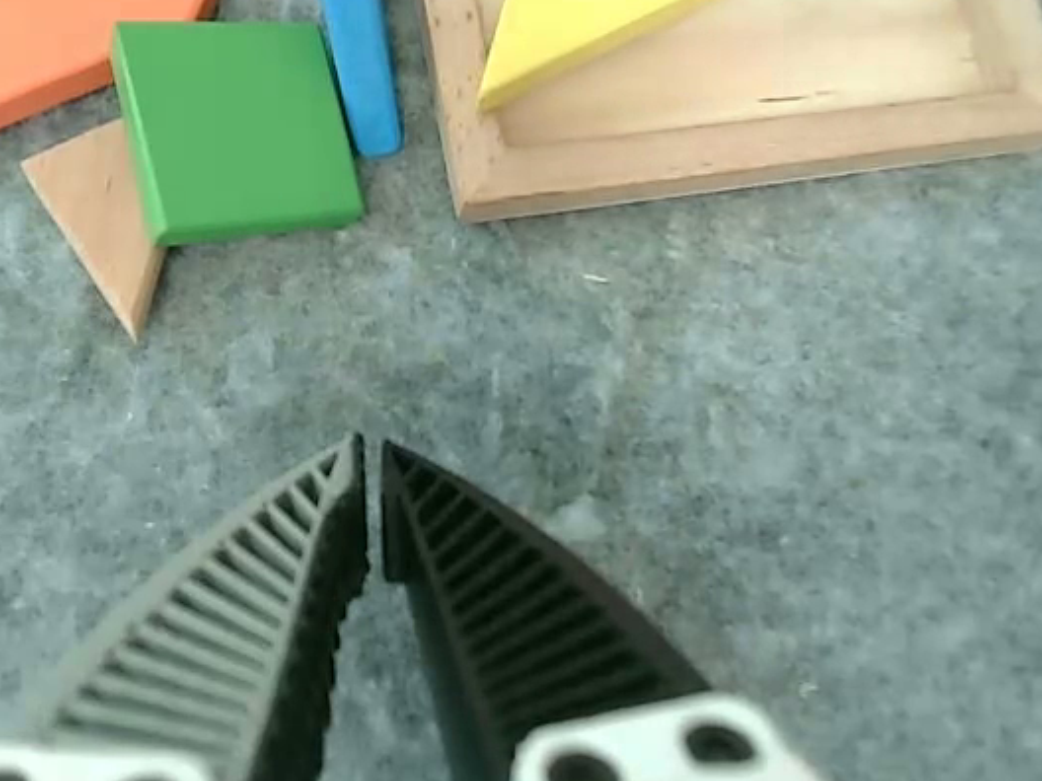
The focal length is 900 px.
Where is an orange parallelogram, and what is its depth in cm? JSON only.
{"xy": [83, 4], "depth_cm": 16.0}
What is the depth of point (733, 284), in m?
0.165
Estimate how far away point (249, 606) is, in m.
0.097
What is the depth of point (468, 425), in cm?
15.8
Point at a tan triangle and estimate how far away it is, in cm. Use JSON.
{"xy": [103, 229], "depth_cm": 15.3}
